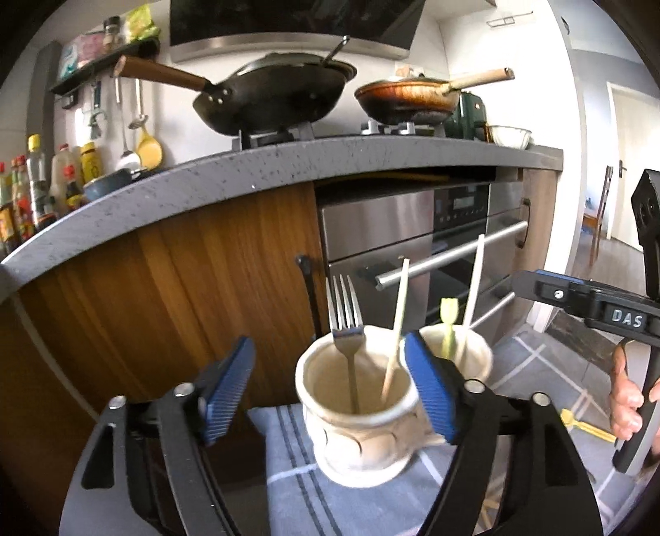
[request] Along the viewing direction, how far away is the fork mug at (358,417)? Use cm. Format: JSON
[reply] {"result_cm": 12.4}
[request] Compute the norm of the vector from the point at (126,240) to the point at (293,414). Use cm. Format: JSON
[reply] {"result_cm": 28.3}
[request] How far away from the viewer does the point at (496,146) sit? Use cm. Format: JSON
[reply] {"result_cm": 37.3}
